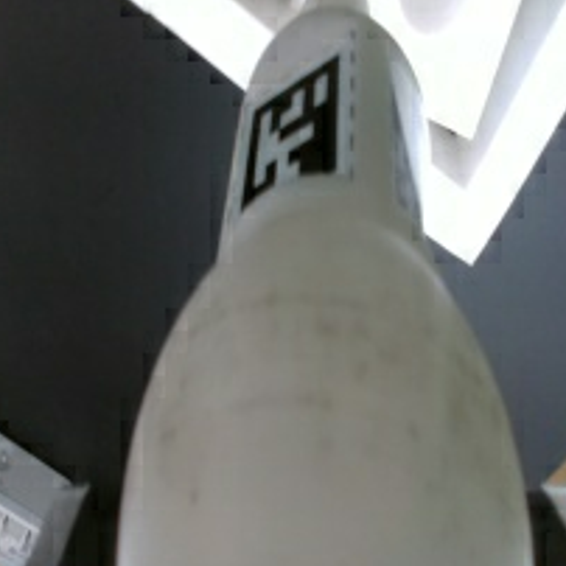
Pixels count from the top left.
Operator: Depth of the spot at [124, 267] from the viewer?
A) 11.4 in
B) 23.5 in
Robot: A) 11.4 in
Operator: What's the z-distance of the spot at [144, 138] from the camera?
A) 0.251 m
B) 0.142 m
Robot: A) 0.251 m
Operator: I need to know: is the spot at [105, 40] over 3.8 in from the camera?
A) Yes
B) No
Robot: A) Yes
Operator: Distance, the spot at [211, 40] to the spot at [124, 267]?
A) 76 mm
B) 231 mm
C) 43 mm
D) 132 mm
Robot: D) 132 mm
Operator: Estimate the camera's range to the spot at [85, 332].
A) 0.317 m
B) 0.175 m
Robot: A) 0.317 m
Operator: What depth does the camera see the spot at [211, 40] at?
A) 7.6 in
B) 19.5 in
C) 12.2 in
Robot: A) 7.6 in
